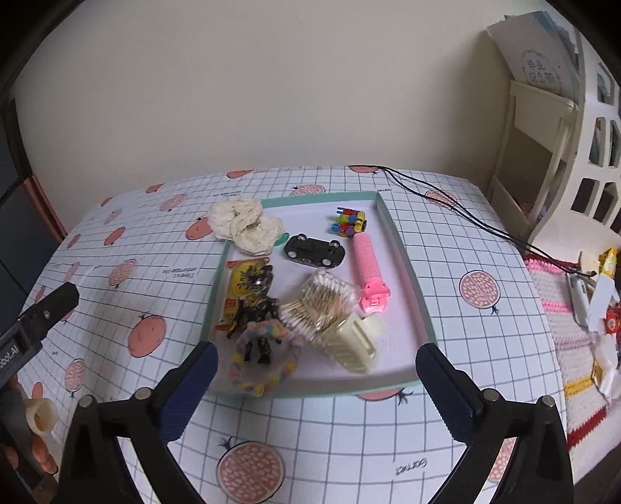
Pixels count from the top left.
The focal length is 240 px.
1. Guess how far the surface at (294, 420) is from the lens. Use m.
0.190
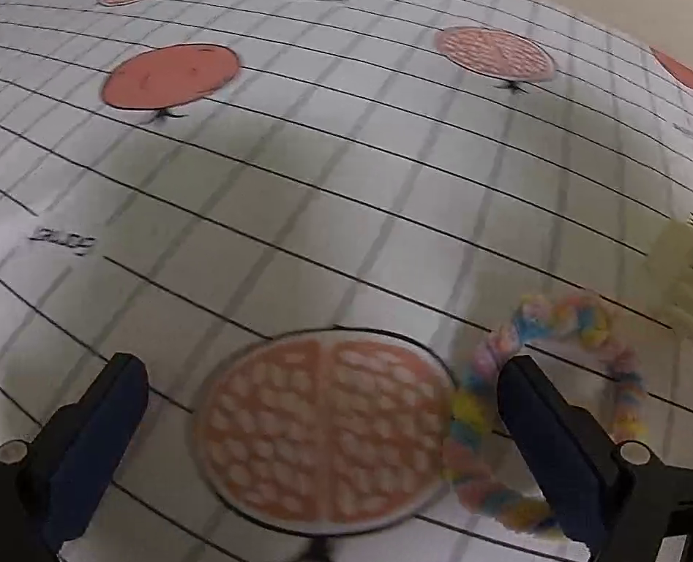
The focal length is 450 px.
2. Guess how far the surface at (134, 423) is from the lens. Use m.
0.103
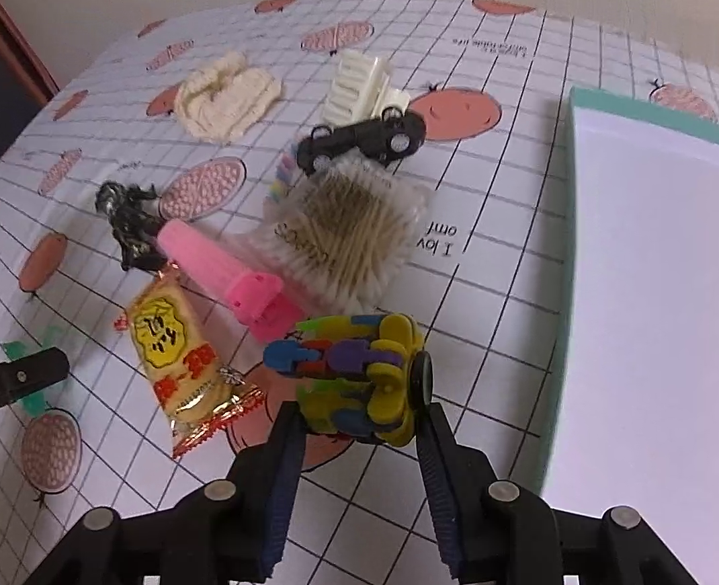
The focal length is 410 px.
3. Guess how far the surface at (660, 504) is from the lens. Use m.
0.127
